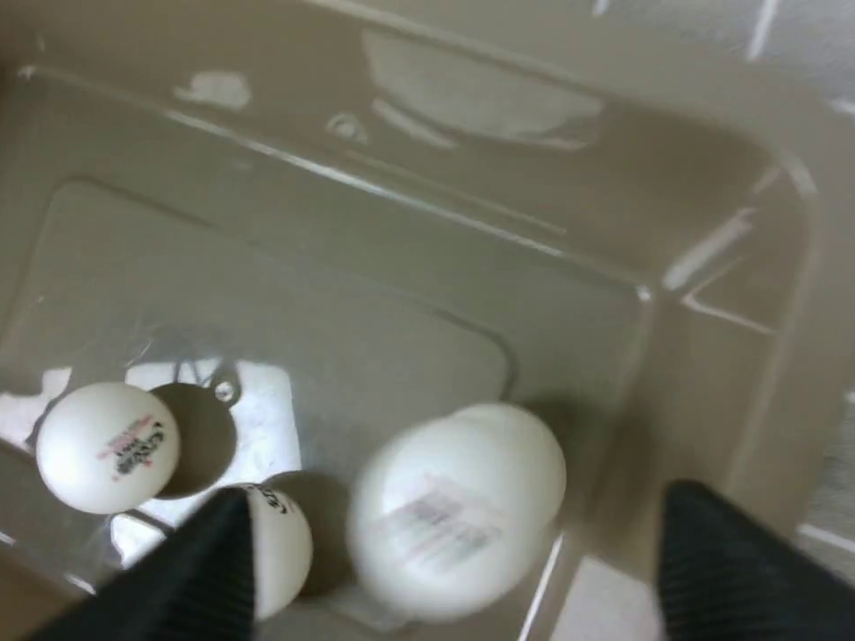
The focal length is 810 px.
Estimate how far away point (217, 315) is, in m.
0.27
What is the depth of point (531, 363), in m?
0.25
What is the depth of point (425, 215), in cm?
25.6
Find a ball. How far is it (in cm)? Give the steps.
Location: (107, 448)
Edge pixels: (107, 382), (107, 513)
Span in pixels = 513 − 382 = 131 px
Real span ≈ 4.1 cm
Depth = focal length × real span / span in pixels = 810 × 4.1 / 131 = 25.4 cm
